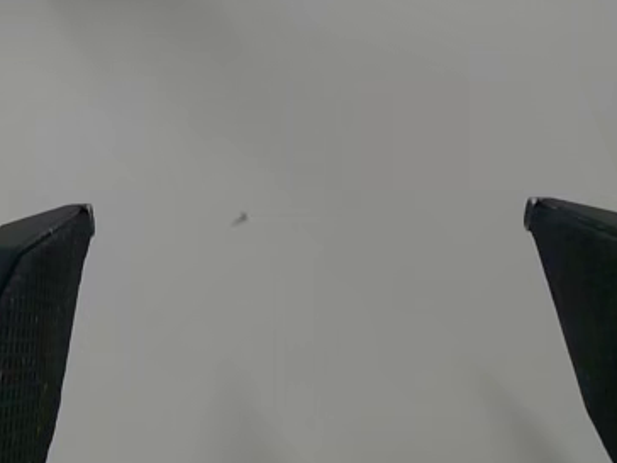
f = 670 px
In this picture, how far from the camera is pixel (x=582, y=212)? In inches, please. Roughly 3.8 inches
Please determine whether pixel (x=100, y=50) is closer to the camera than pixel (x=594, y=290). No
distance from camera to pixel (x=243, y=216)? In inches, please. Roughly 9.1 inches
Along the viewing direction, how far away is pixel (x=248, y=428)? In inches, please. Roughly 6.8 inches
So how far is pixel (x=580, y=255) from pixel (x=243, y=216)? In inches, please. Roughly 5.9 inches
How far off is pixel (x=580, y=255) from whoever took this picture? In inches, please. Roughly 3.7 inches
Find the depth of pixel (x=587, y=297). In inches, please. Roughly 3.6 inches
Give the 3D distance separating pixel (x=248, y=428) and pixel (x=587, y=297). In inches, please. Roughly 4.1 inches
